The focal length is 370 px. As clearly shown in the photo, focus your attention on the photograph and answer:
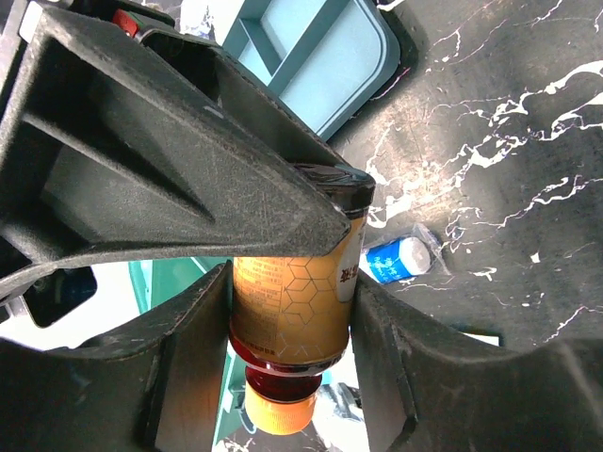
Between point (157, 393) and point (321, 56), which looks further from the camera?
point (321, 56)

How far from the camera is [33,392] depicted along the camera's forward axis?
0.040 meters

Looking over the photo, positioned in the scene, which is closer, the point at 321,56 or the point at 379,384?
the point at 379,384

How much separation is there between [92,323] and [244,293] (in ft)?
2.087

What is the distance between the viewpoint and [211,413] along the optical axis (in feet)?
0.350

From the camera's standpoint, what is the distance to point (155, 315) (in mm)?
92

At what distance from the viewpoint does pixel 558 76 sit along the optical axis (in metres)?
0.209

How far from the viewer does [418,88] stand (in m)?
0.269

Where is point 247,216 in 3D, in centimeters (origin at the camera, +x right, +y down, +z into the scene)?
(-1.2, -0.3, 9.4)

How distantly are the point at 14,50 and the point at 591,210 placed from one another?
0.890 ft

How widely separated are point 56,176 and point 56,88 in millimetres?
29

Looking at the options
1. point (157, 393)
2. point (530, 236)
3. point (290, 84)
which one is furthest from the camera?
point (290, 84)

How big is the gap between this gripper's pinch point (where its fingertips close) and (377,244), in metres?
0.192

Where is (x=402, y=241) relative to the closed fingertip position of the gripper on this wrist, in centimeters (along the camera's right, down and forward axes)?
(8.5, -0.9, 13.4)

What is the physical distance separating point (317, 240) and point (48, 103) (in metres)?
0.071

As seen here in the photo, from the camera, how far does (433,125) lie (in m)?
0.267

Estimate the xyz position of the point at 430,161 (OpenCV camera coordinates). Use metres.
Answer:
(0.101, -0.050, 0.275)

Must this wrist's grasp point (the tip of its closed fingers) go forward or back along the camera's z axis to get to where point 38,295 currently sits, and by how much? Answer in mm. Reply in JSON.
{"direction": "forward", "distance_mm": 20}

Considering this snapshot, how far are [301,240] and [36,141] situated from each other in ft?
0.230

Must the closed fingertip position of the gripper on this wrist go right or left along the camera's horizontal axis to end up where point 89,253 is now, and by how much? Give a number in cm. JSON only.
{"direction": "left", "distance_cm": 5.5}

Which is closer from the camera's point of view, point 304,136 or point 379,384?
point 379,384

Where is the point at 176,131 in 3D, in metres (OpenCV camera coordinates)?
(-0.028, -0.023, 0.089)

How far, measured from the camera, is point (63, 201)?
106mm

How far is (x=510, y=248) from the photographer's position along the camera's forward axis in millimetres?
247

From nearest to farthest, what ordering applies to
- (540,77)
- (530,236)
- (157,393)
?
(157,393), (540,77), (530,236)

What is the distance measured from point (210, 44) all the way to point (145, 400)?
0.413 ft

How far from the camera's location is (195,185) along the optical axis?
9.4cm
